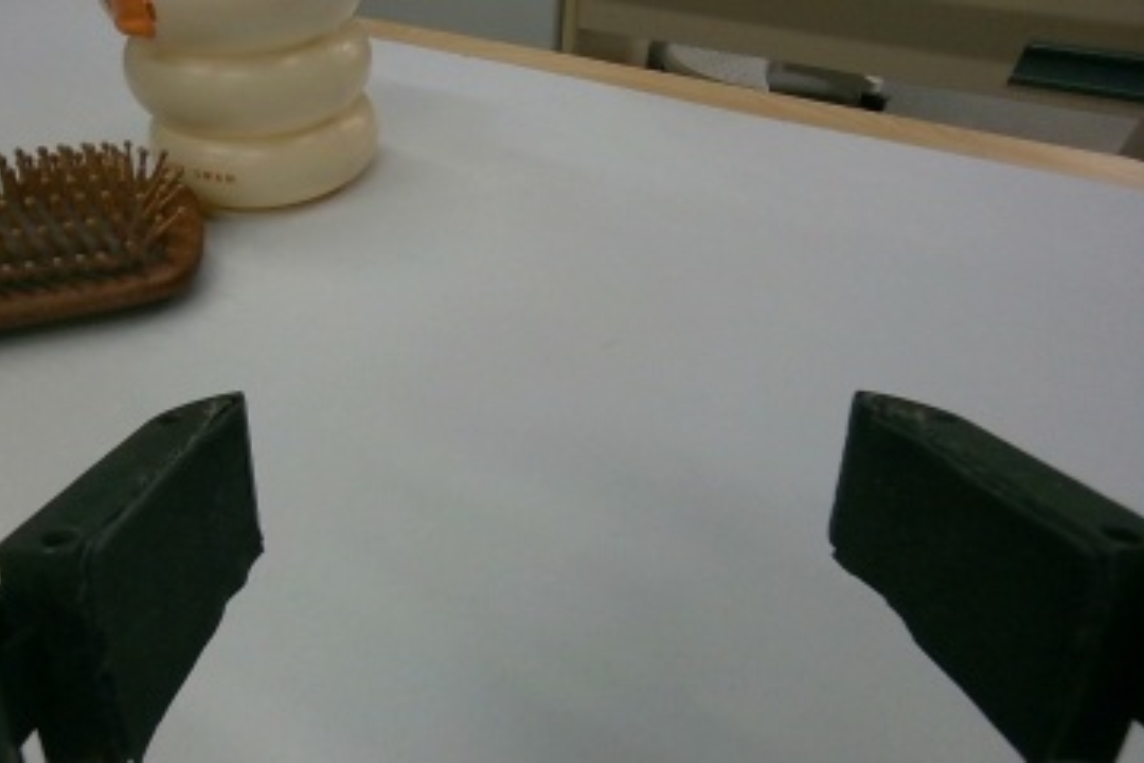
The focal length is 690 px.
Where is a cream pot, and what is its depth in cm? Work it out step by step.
Pixel: (249, 109)
Endpoints: (141, 104), (370, 104)
Size in pixels = 370 - 141 = 229 px
Real size ≈ 9.4 cm
Distance from the camera = focal length · real size / size in pixels = 690 · 9.4 / 229 = 28.3 cm
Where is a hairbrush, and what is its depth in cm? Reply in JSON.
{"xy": [4, 265], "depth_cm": 23.7}
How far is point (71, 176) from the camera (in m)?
0.263
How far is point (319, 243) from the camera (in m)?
0.284
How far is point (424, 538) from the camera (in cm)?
18.0
